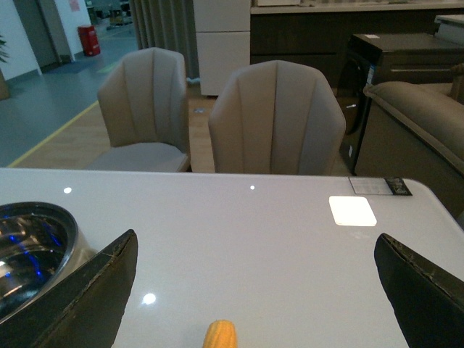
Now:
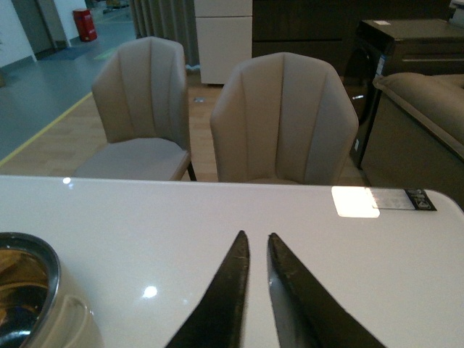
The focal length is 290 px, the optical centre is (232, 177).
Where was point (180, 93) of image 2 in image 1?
[181, 99]
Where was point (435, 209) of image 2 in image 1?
[411, 195]
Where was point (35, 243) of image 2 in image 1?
[55, 211]
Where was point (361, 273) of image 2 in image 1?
[343, 249]
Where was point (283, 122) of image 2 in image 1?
[277, 125]
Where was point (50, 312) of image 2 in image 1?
[70, 258]
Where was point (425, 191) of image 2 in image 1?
[403, 179]
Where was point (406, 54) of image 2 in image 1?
[394, 64]
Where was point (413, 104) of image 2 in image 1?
[400, 110]
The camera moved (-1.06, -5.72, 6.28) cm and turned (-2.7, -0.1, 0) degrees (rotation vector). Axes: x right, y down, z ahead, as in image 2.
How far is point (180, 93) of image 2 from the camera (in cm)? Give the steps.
Match in image 1: (181, 99)
Lens distortion: small
Without the rotation = (181, 99) rotated by (2.7, 0.1, 0) degrees = (181, 84)
Shift in y = 84 - 93 = -9 px, too small to triangulate
Depth by eye ~ 122.3 cm
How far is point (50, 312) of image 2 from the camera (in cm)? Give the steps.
Match in image 1: (70, 258)
Lens distortion: small
Without the rotation = (70, 258) rotated by (2.7, 0.1, 0) degrees = (73, 243)
Shift in y = 243 - 312 = -69 px
Pixels from centre = 243 - 177 = 66 px
Depth = (focal length * move down - pixels from centre * move ahead) / shift = (290 * (-5.72) - 66 * 6.28) / (-69) = (-1658.8 - 414.48) / (-69) = -2073.28 / (-69) = 30.0 cm
